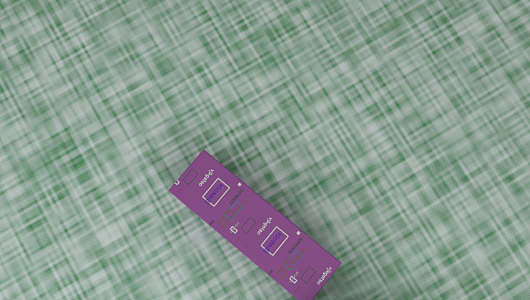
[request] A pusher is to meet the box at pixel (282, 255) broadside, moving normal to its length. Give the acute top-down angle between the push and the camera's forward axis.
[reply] 40 degrees
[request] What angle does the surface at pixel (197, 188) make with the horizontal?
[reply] 0 degrees
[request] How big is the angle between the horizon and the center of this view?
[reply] 80 degrees
